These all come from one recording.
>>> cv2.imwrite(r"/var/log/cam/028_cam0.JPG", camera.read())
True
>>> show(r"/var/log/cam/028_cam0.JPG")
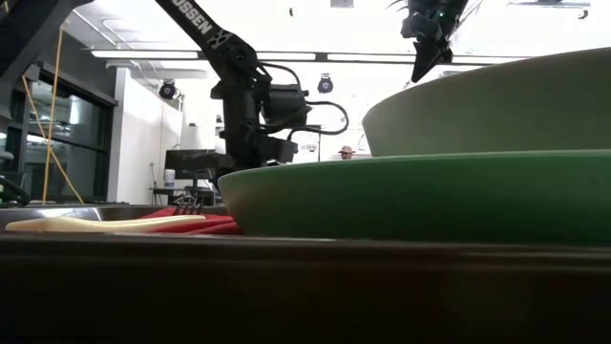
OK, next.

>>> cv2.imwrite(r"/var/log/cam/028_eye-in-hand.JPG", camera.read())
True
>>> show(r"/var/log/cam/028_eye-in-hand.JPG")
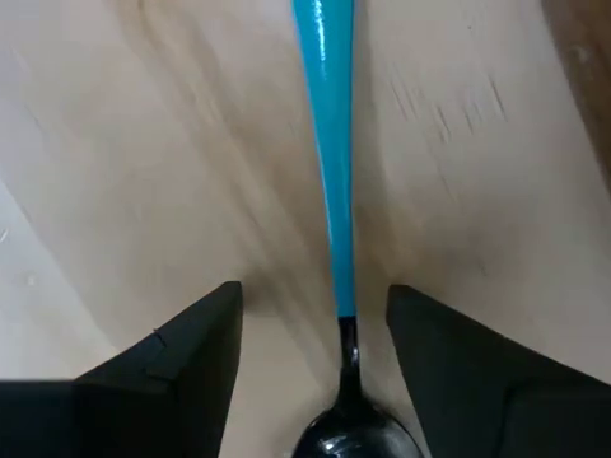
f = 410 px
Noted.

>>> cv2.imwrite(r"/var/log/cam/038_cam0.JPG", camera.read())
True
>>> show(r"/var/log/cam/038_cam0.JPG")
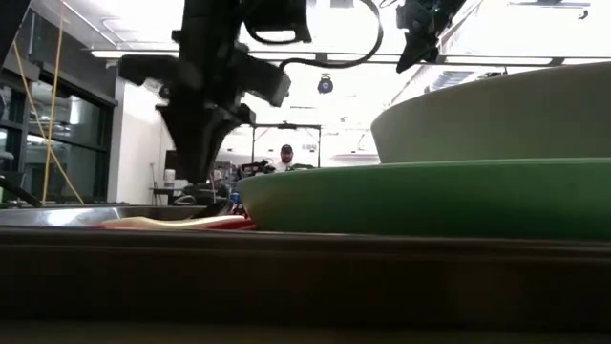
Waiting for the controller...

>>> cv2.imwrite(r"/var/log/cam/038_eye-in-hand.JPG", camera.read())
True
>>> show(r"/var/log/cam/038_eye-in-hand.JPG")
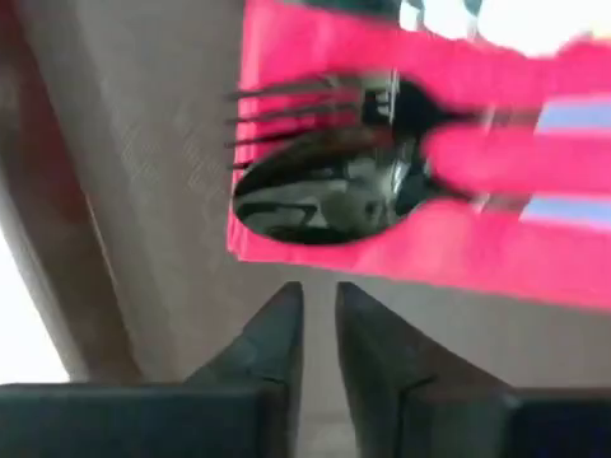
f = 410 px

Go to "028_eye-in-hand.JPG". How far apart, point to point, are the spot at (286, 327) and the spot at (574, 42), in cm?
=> 9.0
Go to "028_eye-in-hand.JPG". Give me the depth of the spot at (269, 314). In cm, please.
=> 10.3
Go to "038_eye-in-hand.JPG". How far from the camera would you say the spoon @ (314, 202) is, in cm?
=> 11.9
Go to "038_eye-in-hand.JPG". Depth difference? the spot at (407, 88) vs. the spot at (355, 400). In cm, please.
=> 3.0
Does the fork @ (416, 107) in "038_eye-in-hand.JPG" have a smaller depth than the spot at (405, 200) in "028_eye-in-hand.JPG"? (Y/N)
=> N
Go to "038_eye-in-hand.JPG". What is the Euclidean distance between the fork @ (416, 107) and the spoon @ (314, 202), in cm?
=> 3.9
